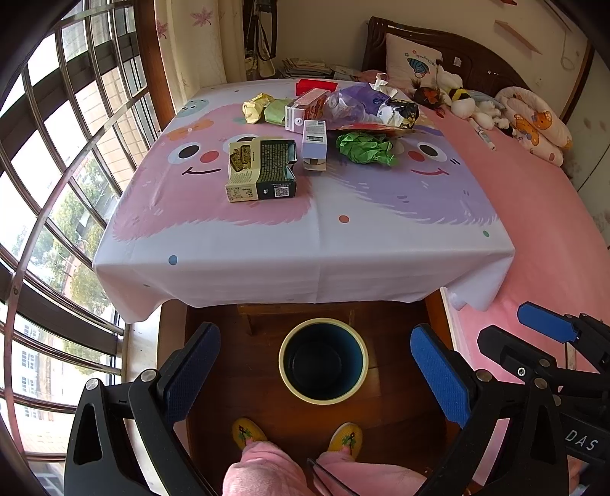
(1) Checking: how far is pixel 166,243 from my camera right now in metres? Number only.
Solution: 0.267
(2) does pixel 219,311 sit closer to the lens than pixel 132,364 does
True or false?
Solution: false
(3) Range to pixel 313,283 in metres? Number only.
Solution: 0.320
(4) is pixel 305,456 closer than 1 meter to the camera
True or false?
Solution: true
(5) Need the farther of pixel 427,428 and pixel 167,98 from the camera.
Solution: pixel 427,428
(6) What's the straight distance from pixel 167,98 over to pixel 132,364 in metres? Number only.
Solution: 0.869
